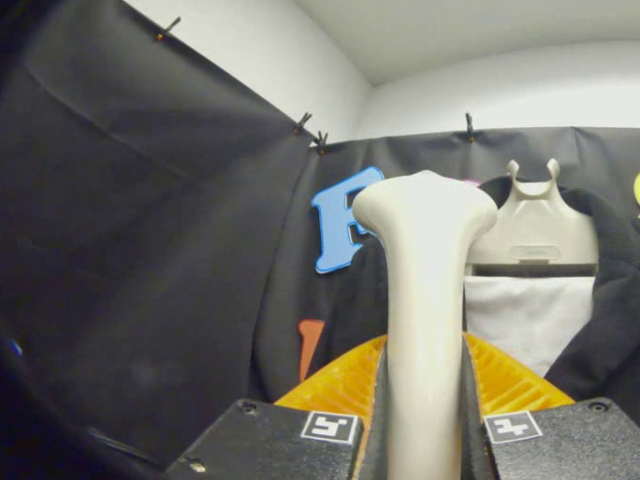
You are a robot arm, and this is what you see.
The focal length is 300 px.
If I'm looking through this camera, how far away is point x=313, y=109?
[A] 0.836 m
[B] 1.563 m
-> B
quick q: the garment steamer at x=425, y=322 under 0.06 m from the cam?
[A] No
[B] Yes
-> A
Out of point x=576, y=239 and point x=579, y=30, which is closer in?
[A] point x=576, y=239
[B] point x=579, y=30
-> A
